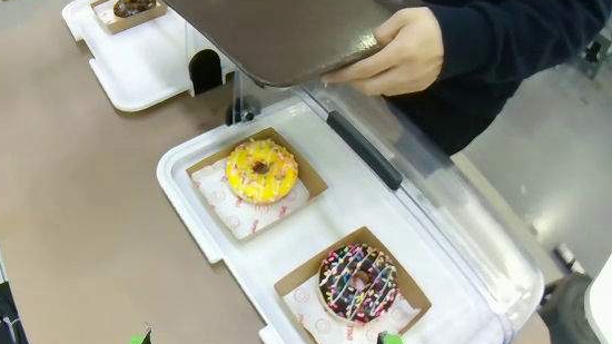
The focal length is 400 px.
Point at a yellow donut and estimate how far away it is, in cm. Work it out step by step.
Pixel: (262, 170)
Endpoints: (226, 171), (297, 171)
Size in pixels = 297 - 226 = 71 px
Real size ≈ 9.4 cm
Depth = focal length × real size / size in pixels = 400 × 9.4 / 71 = 53.0 cm
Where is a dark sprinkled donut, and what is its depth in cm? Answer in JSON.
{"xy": [134, 3], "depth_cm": 73.1}
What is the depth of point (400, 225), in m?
0.53
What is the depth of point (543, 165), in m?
1.79
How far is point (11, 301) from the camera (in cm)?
59.5
